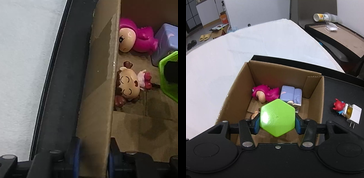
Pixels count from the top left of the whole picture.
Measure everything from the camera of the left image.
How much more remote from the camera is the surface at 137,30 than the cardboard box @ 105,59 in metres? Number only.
0.081
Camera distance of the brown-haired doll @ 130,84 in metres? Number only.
0.218
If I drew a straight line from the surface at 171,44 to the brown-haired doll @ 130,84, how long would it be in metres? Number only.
0.071
